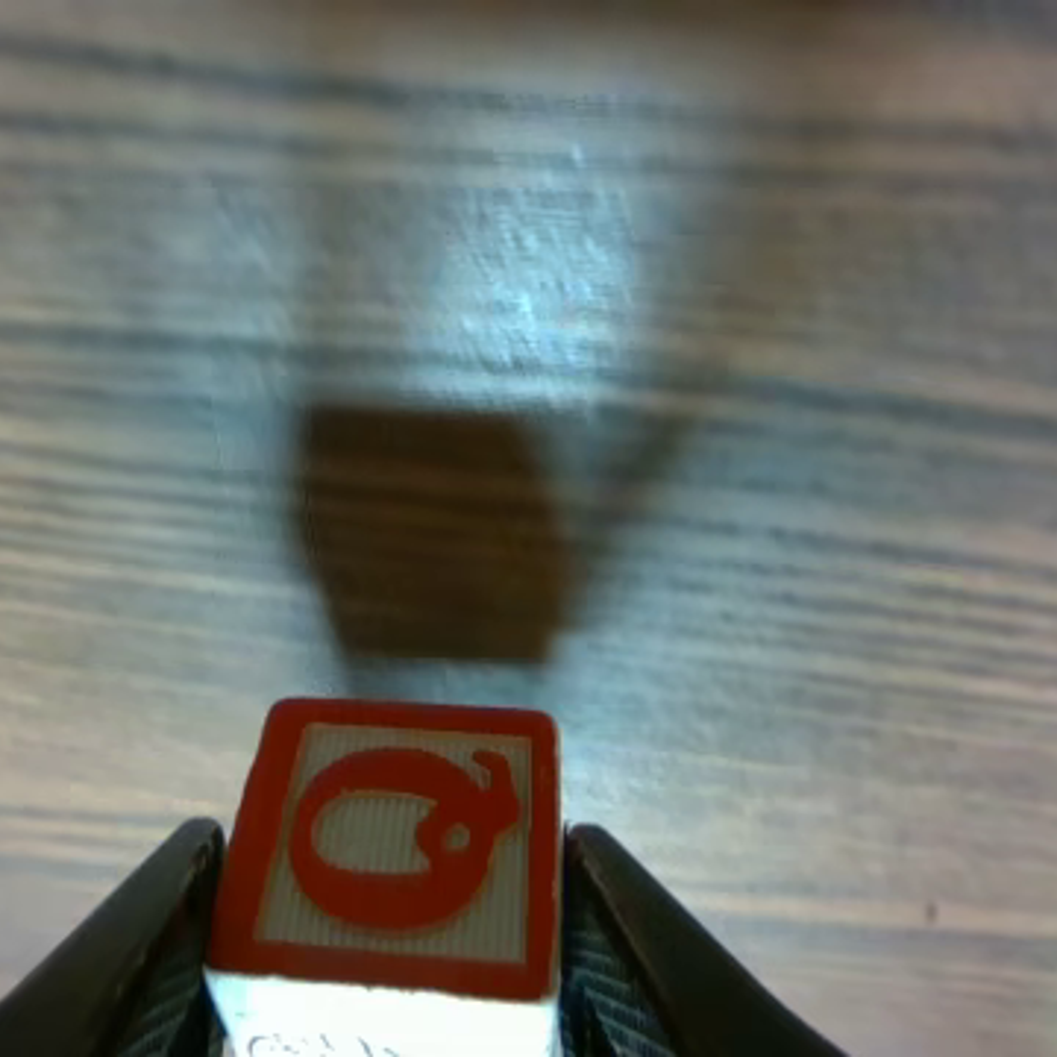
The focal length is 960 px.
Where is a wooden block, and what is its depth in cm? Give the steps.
Location: (383, 941)
Endpoints: (224, 875), (556, 886)
Span in the image = sqrt((556 - 224)^2 + (886 - 875)^2) = 332 px
Actual span ≈ 2.9 cm
Depth = focal length * actual span / span in the image = 960 * 2.9 / 332 = 8.4 cm
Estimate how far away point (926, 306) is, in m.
0.07
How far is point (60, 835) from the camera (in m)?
0.17
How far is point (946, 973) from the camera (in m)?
0.15
